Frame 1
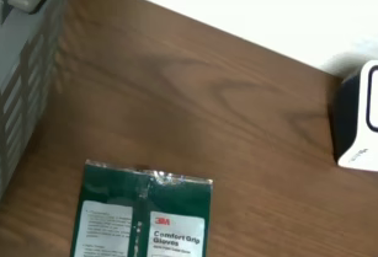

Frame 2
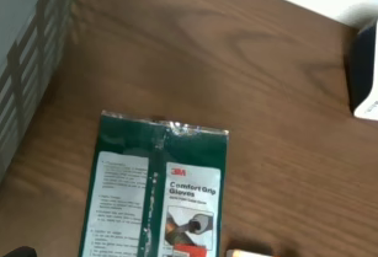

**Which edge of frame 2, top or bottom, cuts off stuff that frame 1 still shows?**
top

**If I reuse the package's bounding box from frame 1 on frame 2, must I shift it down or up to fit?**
up

